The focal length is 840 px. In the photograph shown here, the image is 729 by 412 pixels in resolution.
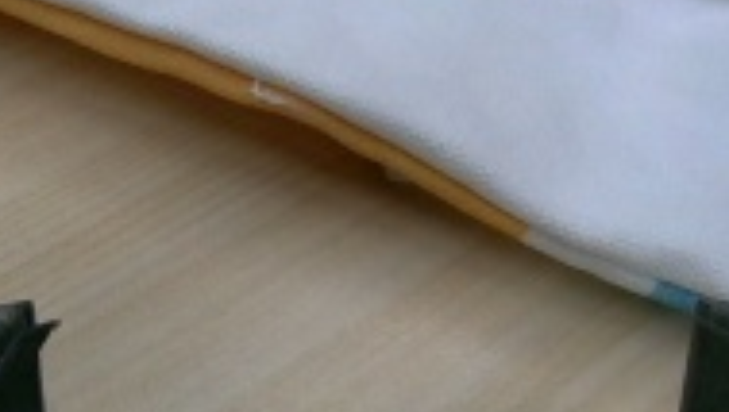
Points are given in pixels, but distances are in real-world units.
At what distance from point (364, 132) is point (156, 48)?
0.162 ft

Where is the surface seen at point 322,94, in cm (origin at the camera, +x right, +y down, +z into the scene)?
(-0.9, -2.3, 18.1)

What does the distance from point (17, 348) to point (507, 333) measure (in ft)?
0.34

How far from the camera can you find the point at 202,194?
0.593 ft

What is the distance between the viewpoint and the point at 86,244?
0.17 metres

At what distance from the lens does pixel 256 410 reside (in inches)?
6.02

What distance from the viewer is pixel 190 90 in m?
0.20

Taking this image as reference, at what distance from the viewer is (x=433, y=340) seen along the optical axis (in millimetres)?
164

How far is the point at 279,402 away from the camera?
0.15 m

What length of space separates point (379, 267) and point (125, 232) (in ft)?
0.18

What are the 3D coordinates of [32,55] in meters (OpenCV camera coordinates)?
(-0.079, -0.036, 0.197)

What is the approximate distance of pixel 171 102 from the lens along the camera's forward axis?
0.636 feet

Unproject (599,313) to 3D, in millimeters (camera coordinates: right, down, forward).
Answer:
(47, 22, 171)

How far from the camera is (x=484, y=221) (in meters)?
0.18

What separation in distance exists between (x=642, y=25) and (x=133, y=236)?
0.13 meters

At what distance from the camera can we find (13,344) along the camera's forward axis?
0.09 m
